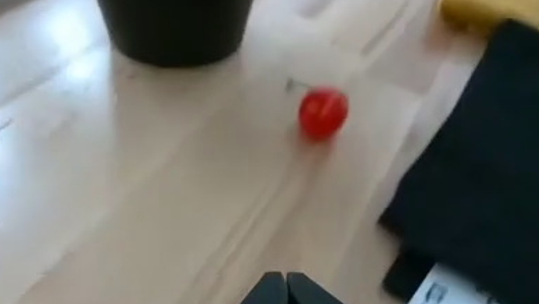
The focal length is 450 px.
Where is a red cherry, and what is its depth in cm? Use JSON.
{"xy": [323, 110], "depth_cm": 21.4}
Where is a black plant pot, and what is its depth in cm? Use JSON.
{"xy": [174, 4], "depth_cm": 21.9}
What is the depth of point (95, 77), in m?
0.24
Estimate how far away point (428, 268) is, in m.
0.18
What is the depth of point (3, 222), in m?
0.18
